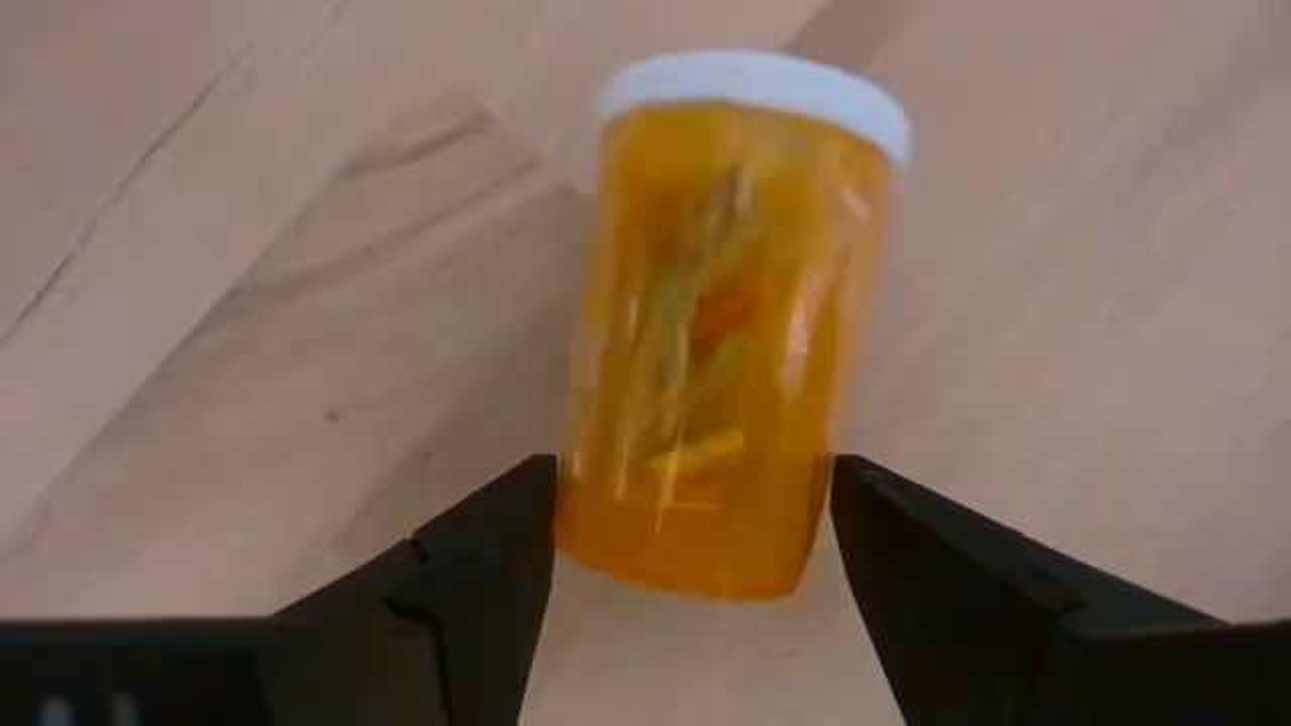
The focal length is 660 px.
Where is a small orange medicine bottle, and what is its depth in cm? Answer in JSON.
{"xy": [755, 142], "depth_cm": 8.5}
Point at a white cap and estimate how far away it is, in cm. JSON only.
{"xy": [759, 79], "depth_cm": 8.6}
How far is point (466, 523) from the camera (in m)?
0.078
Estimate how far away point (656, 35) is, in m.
0.125
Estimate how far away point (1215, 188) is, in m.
0.122
